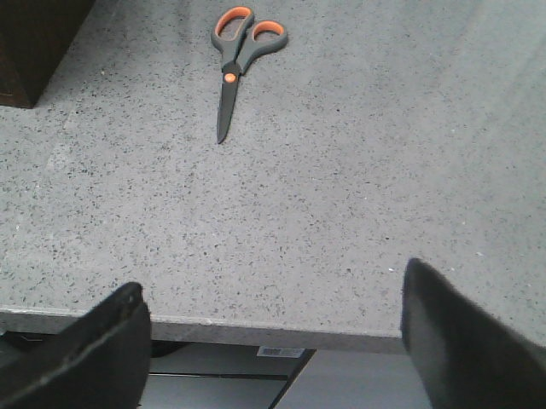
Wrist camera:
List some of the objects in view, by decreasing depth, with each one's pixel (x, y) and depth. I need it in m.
1. gray orange scissors: [239, 52], 0.437 m
2. dark brown box: [35, 35], 0.338 m

